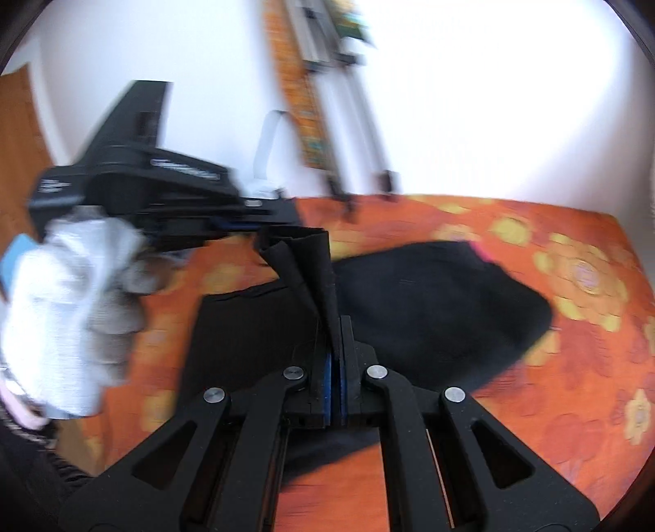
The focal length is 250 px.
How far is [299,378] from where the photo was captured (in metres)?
0.07

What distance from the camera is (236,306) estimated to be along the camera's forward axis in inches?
12.94

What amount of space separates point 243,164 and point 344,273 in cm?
34.0

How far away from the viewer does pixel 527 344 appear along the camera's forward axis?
0.18 meters

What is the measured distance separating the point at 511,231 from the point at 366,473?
35.2 centimetres

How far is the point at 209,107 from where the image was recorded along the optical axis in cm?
39.6

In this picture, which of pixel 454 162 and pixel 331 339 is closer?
pixel 331 339

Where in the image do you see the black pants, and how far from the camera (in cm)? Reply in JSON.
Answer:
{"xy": [430, 295], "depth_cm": 25.1}

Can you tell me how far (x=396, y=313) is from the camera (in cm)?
24.7

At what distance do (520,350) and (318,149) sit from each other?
0.39 meters

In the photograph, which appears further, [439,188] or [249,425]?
[439,188]

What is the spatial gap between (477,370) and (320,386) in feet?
0.62

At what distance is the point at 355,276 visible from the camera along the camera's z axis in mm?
300

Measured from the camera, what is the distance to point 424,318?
9.17 inches

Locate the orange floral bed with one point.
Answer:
(573, 327)

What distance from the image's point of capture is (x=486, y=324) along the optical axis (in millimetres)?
212

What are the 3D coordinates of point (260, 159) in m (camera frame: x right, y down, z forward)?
(-0.132, -0.198, 0.465)

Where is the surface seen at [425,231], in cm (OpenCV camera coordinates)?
(14.4, -4.0, 34.5)

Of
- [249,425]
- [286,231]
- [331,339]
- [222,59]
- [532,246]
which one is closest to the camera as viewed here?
[249,425]
